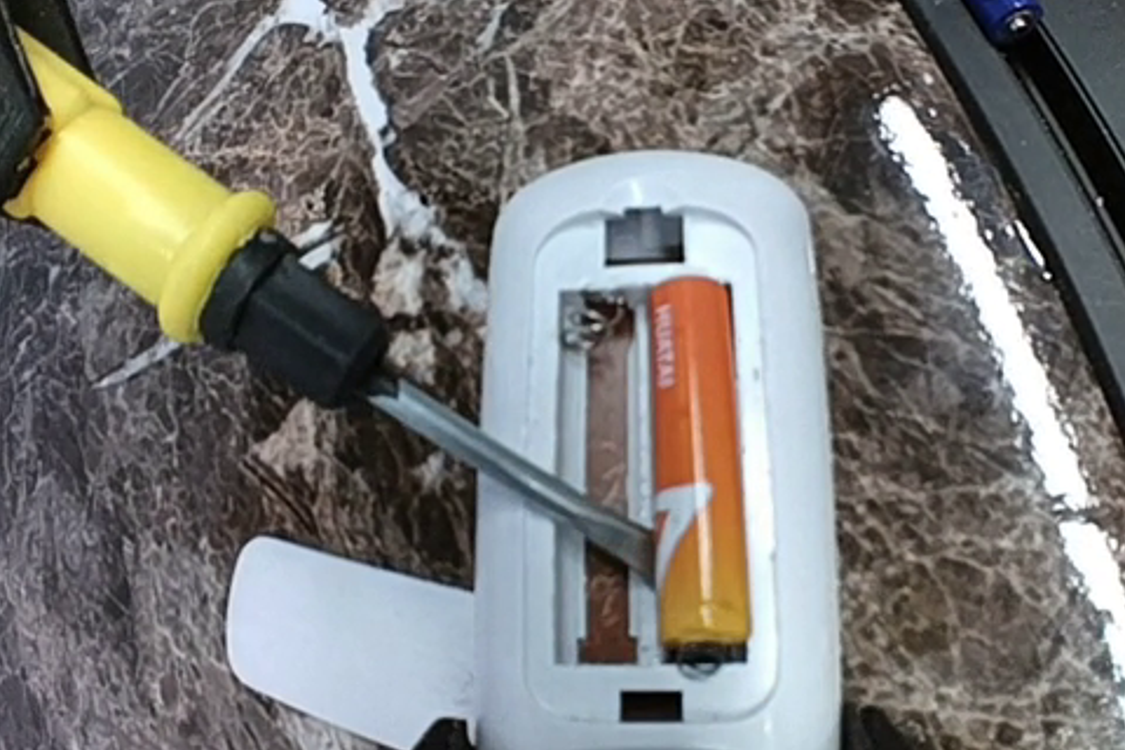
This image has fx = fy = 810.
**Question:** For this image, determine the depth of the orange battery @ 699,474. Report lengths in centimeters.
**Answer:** ~8.5 centimeters.

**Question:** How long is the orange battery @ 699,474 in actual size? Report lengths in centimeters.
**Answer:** ~4.3 centimeters.

